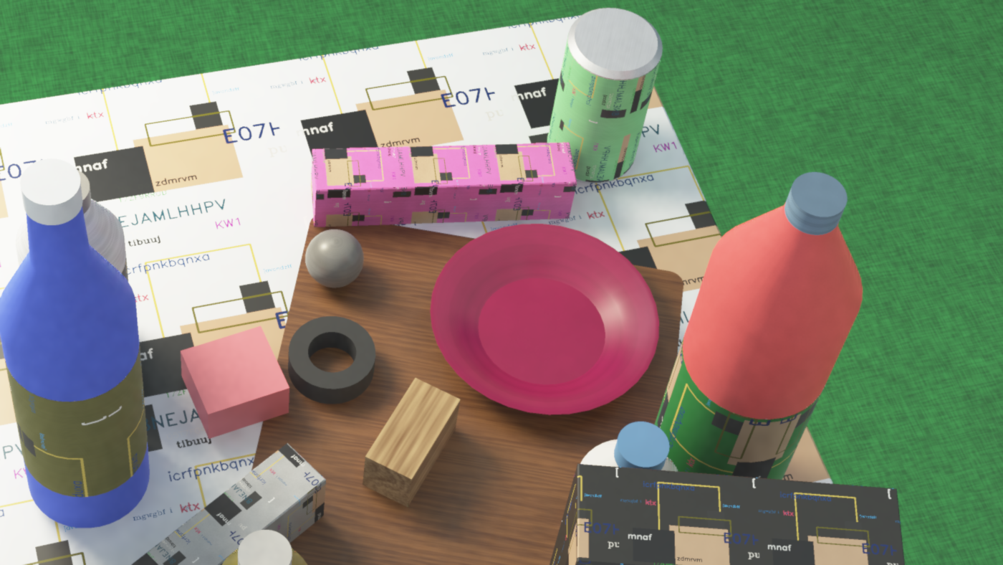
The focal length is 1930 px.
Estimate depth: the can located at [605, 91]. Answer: Around 1.32 m
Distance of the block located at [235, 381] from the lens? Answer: Around 1.24 m
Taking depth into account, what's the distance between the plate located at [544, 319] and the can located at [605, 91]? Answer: Around 0.16 m
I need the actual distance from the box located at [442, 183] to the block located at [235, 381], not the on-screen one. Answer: Around 0.21 m
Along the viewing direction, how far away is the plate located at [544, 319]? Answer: Around 1.33 m
